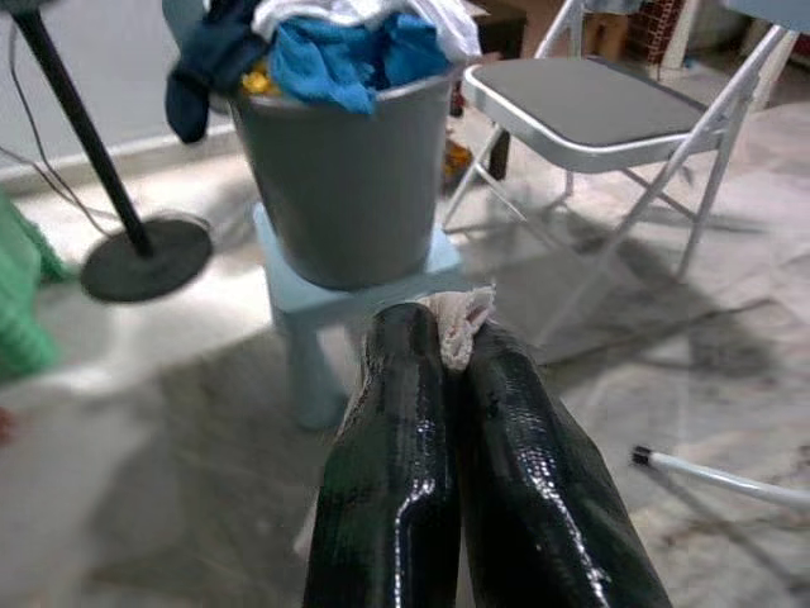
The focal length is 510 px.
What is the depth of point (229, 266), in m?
1.283
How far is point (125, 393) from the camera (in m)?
1.017
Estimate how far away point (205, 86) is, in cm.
54.8
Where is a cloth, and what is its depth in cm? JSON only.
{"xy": [324, 62], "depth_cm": 52.8}
